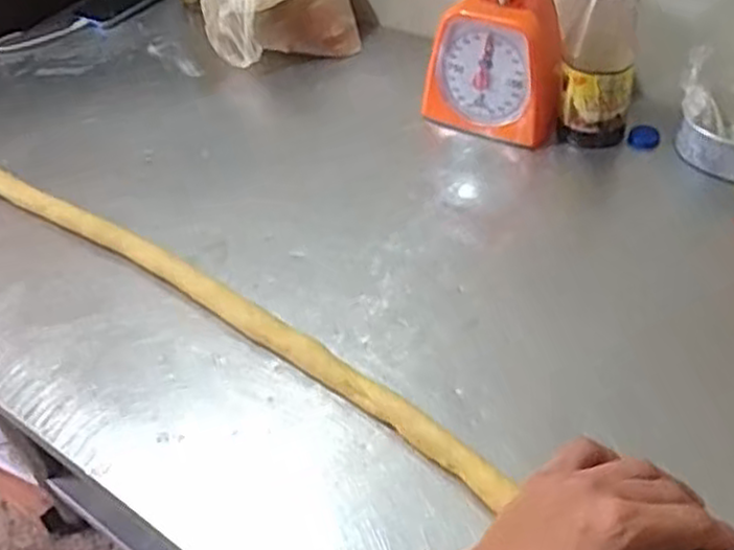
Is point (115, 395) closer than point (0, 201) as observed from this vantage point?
Yes

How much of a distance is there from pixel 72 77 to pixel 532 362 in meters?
0.636

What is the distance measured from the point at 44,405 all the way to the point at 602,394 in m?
0.398

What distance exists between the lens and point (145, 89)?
877 mm

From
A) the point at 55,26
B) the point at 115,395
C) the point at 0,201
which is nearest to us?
the point at 115,395

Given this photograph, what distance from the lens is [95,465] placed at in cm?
53.8

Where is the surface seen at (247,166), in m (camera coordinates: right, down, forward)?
(-0.120, -0.109, 0.771)

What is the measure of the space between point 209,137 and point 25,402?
0.341 m

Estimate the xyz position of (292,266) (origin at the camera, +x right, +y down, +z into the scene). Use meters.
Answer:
(-0.064, -0.008, 0.661)

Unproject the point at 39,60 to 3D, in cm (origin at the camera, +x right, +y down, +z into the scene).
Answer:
(-39.8, -26.1, 91.7)

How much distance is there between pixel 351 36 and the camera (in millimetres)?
875

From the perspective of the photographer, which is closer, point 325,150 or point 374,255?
point 374,255

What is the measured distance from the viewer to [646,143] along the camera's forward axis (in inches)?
28.89

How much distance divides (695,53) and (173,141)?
0.514 m

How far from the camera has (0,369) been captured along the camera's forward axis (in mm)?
592

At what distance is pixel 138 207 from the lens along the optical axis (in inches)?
28.30

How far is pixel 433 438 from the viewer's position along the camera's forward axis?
0.513 metres

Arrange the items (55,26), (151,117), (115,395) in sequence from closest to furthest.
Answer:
1. (115,395)
2. (151,117)
3. (55,26)

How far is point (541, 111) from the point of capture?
0.729 m

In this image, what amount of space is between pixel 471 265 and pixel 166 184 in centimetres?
31.4

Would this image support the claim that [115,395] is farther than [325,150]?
No

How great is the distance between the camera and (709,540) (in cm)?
41.4

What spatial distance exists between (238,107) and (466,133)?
0.254 metres
